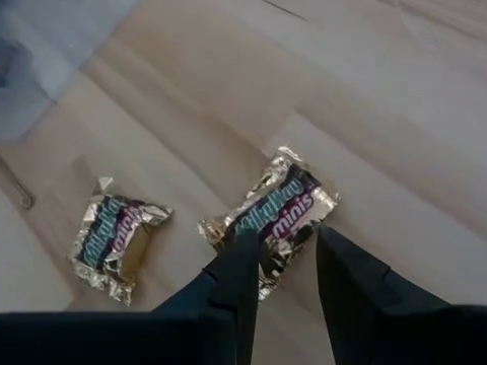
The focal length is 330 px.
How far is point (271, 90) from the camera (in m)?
0.146
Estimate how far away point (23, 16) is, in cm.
19.7
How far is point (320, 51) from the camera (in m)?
0.146
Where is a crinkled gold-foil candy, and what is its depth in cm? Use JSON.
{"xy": [122, 219], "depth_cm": 12.8}
